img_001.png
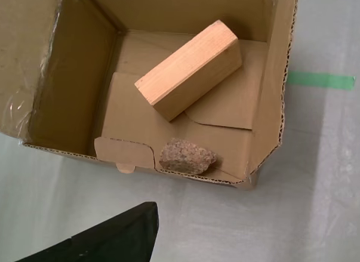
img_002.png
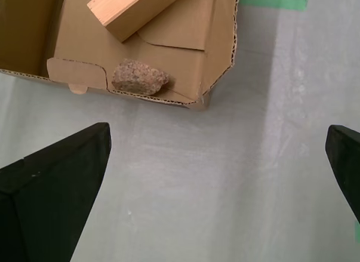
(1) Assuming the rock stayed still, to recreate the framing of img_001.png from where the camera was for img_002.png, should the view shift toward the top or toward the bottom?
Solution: toward the top
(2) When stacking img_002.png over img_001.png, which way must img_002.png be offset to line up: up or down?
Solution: down
